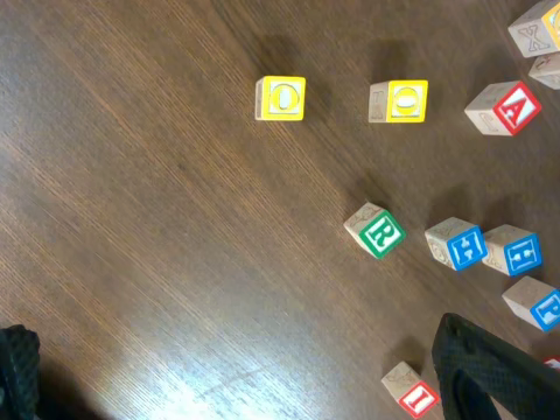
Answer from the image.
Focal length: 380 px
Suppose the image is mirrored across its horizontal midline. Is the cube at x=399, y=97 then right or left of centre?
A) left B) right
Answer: B)
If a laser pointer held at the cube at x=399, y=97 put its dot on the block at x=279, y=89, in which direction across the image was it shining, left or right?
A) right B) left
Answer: B)
